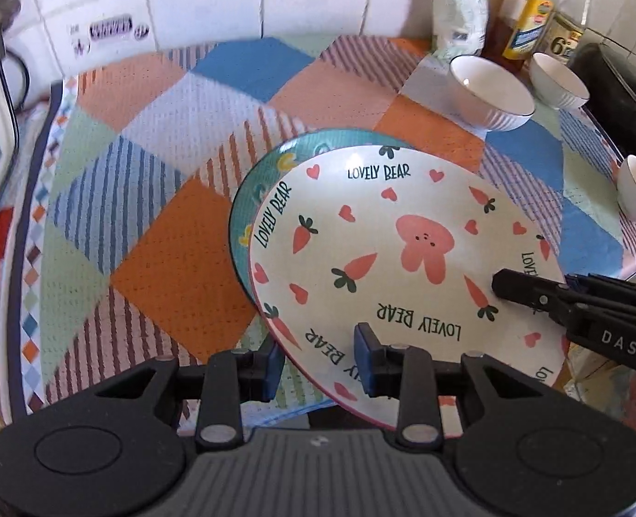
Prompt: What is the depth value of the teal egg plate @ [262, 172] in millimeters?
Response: 272

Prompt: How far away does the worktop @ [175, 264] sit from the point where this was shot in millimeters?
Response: 271

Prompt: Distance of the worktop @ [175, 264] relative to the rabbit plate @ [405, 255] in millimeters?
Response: 187

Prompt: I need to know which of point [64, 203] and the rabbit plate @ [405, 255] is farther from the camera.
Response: point [64, 203]

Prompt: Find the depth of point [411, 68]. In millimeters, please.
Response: 426

